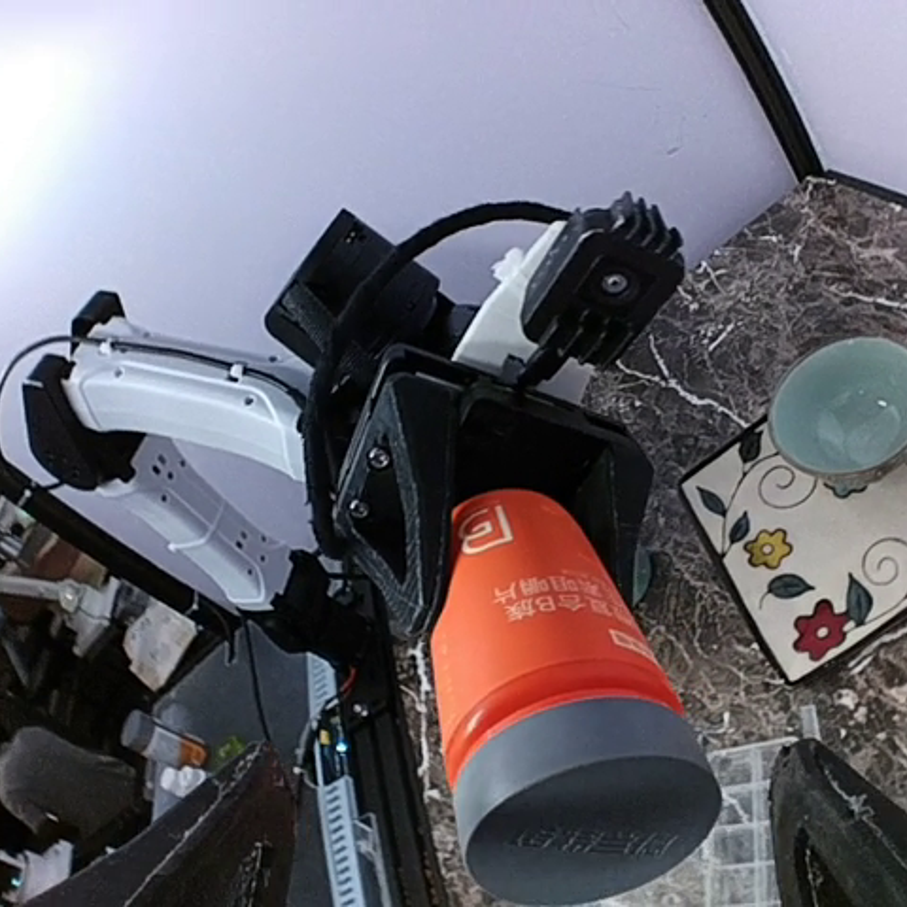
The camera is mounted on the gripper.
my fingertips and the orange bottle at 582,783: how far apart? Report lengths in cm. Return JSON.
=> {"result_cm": 1.0}
